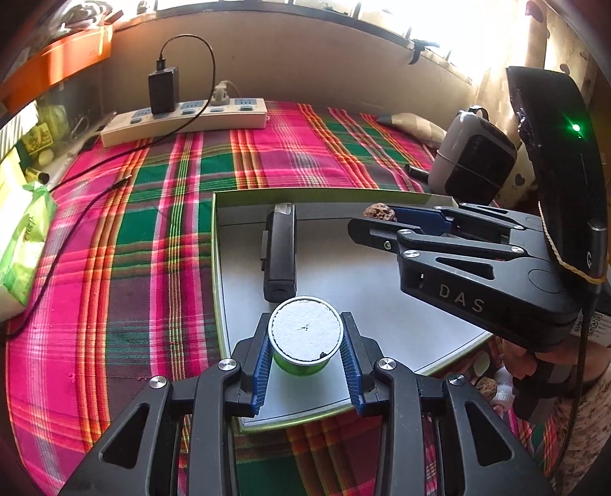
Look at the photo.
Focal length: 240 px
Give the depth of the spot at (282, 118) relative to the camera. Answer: Around 32.4 centimeters.
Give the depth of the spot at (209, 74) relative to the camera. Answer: Around 32.8 centimeters.
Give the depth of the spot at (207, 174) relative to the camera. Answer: Around 20.8 centimeters.
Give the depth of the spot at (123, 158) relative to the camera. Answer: Around 20.8 centimeters.
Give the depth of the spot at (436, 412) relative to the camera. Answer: Around 6.0 centimeters.
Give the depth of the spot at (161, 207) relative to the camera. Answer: Around 17.4 centimeters.
